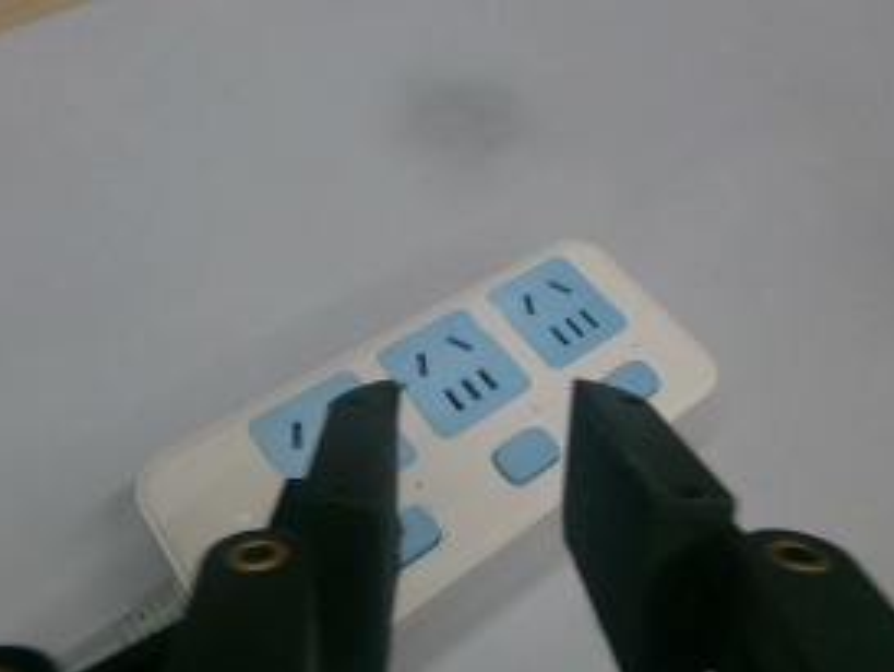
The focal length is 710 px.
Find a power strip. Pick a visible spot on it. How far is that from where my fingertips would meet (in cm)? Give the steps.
Where the fingertips would meet: at (480, 440), depth ≈ 11.4 cm
Power strip: at (551, 313), depth ≈ 22.5 cm
Forward = object depth − fingertip depth = 22.5 − 11.4 = 11.1 cm
Right of the fingertips ≈ 3.2 cm
Down from the fingertips ≈ -3.3 cm
Straight-line distance = √(forward² + right² + down²) = √(11.1² + 3.2² + (-3.3)²) = 12.0 cm
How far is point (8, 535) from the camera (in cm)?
19.9
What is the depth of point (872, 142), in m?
0.338
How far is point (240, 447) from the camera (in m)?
0.188
